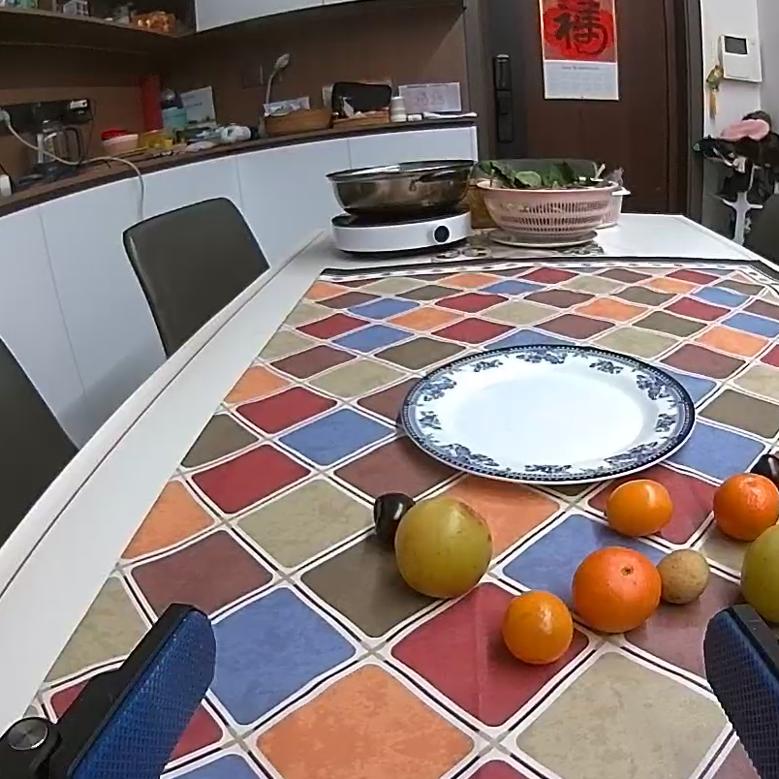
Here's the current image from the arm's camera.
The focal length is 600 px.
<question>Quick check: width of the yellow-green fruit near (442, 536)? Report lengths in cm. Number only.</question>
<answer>4.7</answer>
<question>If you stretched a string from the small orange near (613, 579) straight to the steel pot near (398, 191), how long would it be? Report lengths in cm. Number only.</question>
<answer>83.0</answer>
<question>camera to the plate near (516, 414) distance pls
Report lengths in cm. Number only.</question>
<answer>45.4</answer>
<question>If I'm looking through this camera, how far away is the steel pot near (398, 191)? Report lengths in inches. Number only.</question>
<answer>36.1</answer>
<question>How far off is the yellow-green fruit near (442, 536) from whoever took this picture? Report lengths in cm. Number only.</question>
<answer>27.7</answer>
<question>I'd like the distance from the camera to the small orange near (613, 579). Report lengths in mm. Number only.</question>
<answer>254</answer>
